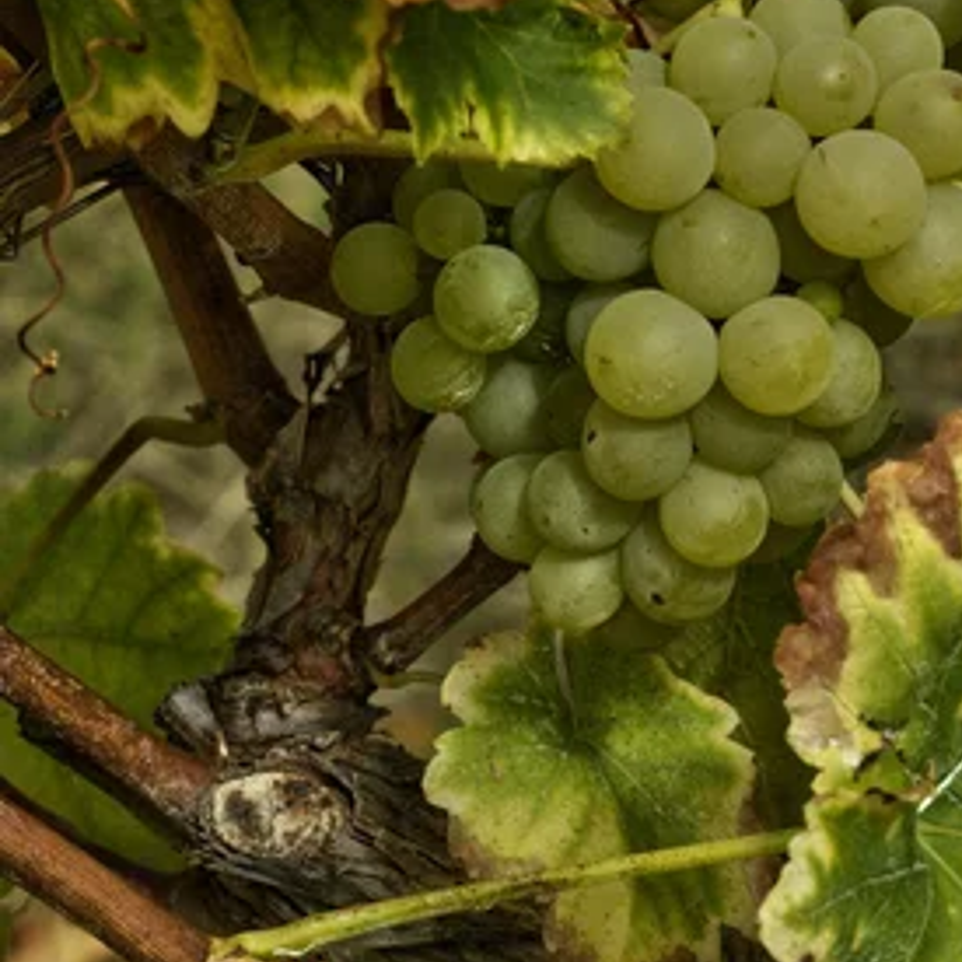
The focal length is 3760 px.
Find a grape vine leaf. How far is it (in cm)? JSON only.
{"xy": [599, 802], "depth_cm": 53.2}
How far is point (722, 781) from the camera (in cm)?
52.3
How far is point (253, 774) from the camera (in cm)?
55.1
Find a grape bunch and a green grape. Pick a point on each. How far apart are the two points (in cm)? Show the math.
Grape bunch: pixel (690, 302), depth: about 49.9 cm
Green grape: pixel (942, 257), depth: about 49.9 cm
Gap across the image: about 3.4 cm
Depth gap = 49.9 - 49.9 = 0.0 cm
Distance = sqrt(gap across the image^2 + depth gap^2) = sqrt(3.4^2 + 0.0^2) = 3.4 cm
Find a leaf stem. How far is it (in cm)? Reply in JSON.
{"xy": [481, 897], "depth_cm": 50.1}
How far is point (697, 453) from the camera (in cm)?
50.3
